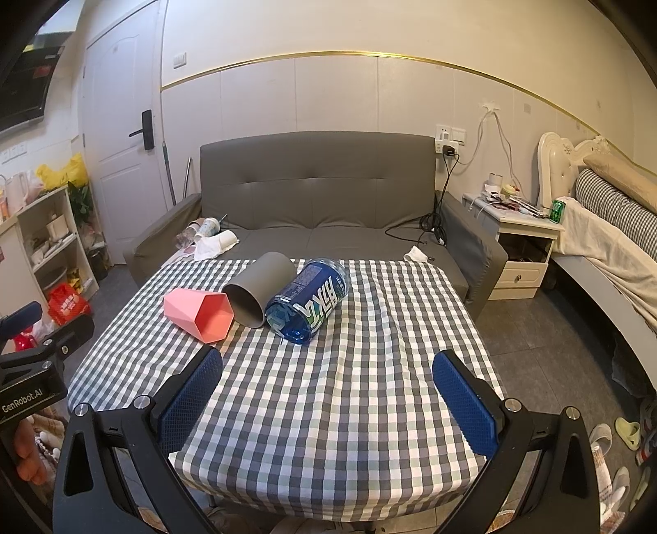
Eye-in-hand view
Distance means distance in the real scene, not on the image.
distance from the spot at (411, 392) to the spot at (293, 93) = 126.5 cm.
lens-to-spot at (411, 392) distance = 23.2 cm.
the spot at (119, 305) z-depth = 111.8 cm.
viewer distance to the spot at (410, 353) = 28.2 cm.
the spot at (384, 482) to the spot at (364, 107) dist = 129.1 cm.
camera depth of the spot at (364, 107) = 100.0 cm.
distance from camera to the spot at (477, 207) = 104.9 cm.
